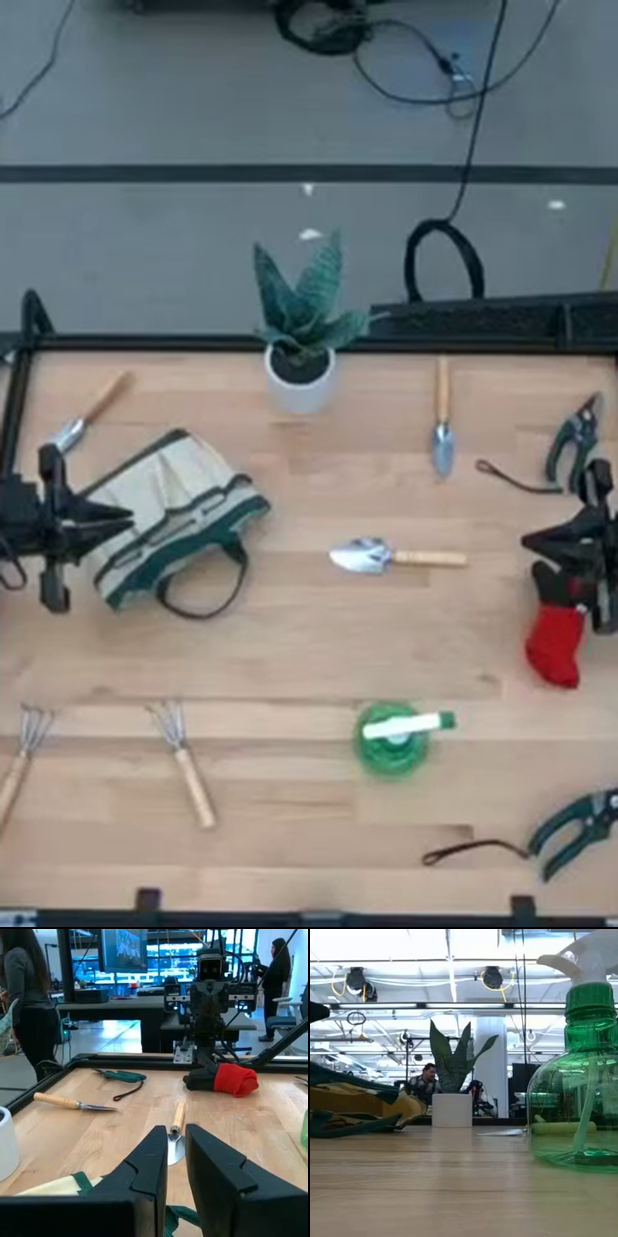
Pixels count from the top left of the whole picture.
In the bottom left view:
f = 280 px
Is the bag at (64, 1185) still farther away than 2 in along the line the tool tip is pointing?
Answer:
yes
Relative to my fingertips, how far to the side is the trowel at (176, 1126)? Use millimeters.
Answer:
36 mm right
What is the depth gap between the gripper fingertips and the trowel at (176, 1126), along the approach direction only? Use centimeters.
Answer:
roughly 30.5 cm
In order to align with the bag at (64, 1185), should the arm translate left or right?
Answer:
left
